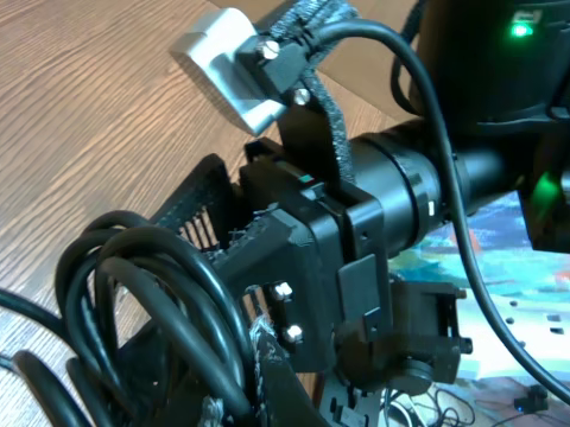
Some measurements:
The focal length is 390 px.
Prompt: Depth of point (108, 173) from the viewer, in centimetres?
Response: 44.5 cm.

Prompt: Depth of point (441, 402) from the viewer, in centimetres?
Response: 155.3 cm.

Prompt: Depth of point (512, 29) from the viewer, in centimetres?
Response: 13.9 cm.

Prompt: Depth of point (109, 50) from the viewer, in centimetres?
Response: 55.4 cm.

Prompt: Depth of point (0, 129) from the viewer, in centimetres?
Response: 40.8 cm.

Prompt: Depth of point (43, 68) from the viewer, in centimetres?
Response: 48.0 cm.

